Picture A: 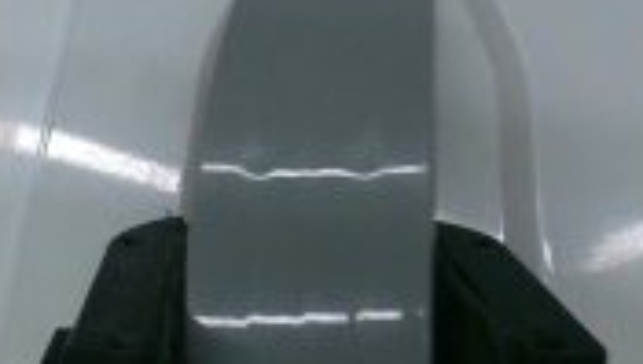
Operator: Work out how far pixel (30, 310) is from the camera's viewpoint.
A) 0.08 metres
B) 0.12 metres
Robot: B
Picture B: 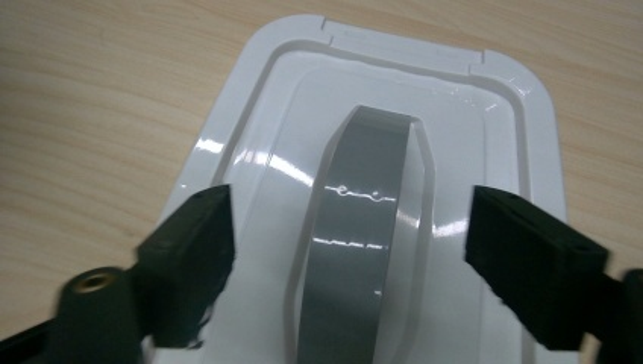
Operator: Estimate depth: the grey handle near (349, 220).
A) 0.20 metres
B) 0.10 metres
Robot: B
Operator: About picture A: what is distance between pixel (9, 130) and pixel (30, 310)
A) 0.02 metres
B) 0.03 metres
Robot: B
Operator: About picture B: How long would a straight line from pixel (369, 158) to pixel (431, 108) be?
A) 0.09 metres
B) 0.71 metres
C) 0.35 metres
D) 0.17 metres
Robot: A
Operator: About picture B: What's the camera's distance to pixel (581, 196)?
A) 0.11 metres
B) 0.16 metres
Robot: B
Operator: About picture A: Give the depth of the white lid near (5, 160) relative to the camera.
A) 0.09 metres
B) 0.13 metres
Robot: B
